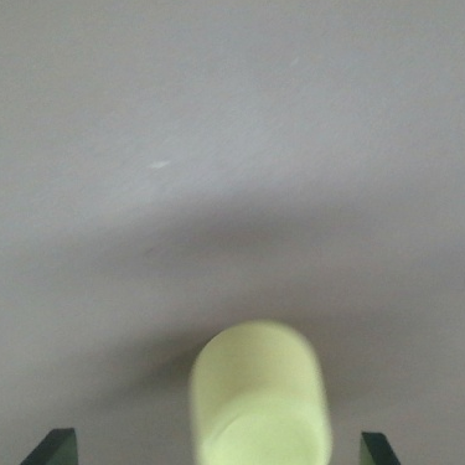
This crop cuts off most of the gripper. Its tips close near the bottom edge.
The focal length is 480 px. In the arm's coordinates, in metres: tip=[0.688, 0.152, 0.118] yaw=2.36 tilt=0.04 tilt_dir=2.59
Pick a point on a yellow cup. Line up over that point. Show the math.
Yellow cup: pixel (261, 427)
Going straight down, the gripper lands at: (225, 386)
Error right in the image ≈ 0.016 m
Error up in the image ≈ -0.011 m
Image right, in the arm's axes = (cos(yaw), sin(yaw)) = (cos(2.36), sin(2.36)) = (-0.710, 0.704)
Image up, in the arm's axes = (-sin(yaw), cos(yaw)) = (-0.704, -0.710)
Move = error right · image right + error up · image up = 0.016 · (-0.710, 0.704) + (-0.011) · (-0.704, -0.710) = (-0.004, 0.019) m
Goal = tip + move = (0.688, 0.152) + (-0.004, 0.019) = (0.684, 0.171) m
Distance to move = √((-0.004)² + 0.019²) = 0.019 m
Lined up before the move (within 0.02 m)? 0.019 < 0.02, so yes
